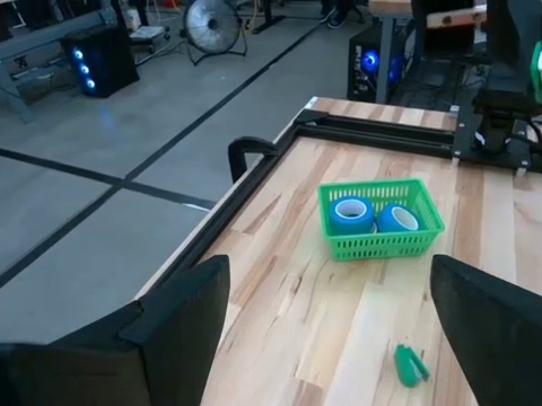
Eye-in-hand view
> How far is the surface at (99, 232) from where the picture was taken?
6.3 feet
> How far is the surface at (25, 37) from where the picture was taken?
10.3 feet
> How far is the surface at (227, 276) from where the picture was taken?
0.3 feet
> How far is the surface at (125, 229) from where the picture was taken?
6.3 feet
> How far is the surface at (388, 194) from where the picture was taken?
1.7 feet
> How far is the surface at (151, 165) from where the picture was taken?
7.8 feet
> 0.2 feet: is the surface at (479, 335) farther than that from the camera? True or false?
true
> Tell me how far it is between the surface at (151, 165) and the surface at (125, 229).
2.0 feet
